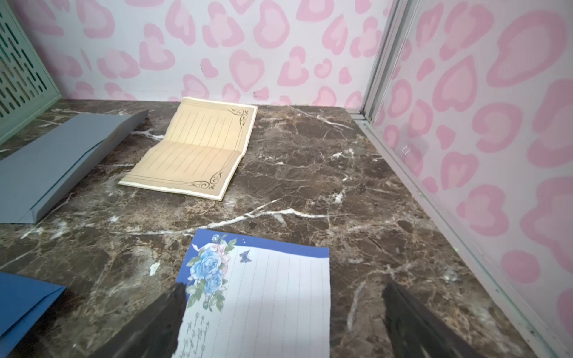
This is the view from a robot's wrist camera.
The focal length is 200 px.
> Does the end effector have to travel left to line up with the sheet at <189, 164>? Reply YES or NO.
YES.
> if the hand moves 5 inches straight ahead, does it still fall short of the sheet at <189, 164>
Reply YES or NO.
YES.
